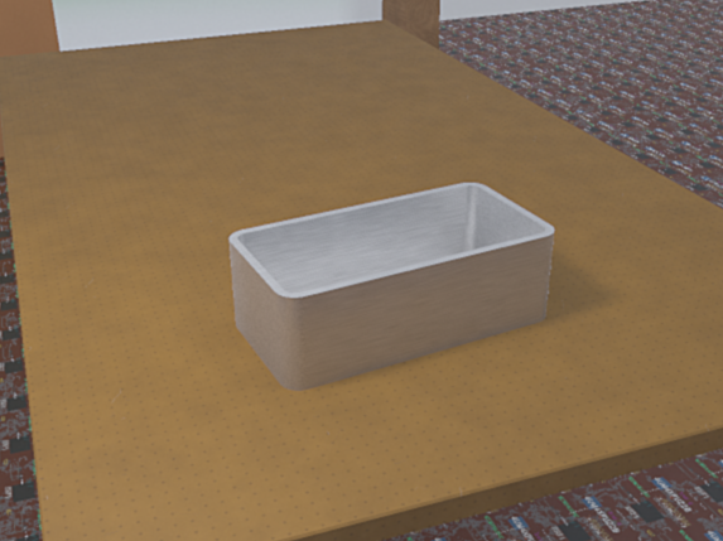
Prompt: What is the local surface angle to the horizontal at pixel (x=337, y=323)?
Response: ~90 deg

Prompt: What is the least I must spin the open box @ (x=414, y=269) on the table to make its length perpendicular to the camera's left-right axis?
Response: ~63 deg

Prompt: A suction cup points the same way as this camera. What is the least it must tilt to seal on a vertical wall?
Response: ~28 deg

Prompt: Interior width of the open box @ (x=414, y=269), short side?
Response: ~15 cm

